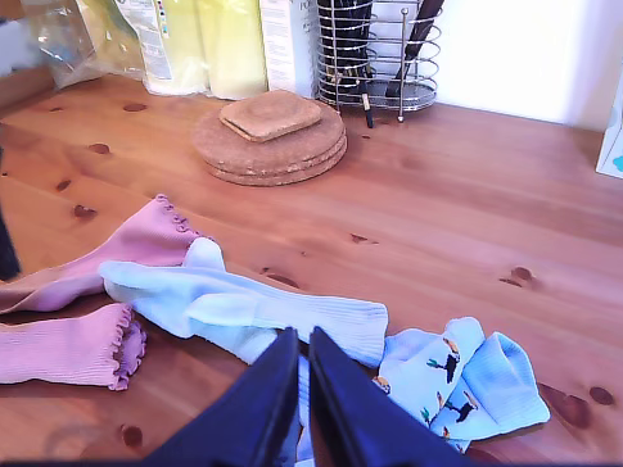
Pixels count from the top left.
Q1. I'd like the distance from the camera to the spot at (262, 30). (Unit: m) No need to be exact.
A1. Roughly 0.78 m.

Q2. Where along the depth axis is the spot at (163, 185), counting from the camera (m)? No need to be exact.
A2. Roughly 0.65 m.

Q3. Between the spot at (262, 30) and the spot at (206, 196), what's the distance (m)? No need to be exact.
A3. Roughly 0.29 m.

Q4. In this image, which is closer: the spot at (206, 196) or the spot at (343, 409)?
A4. The spot at (343, 409).

Q5. From where this photo was taken, how far away is the spot at (149, 3) (m)? No need to be exact.
A5. Roughly 0.77 m.

Q6. Is the spot at (555, 336) located more distant from the camera compared to the spot at (248, 193)?
A6. No.

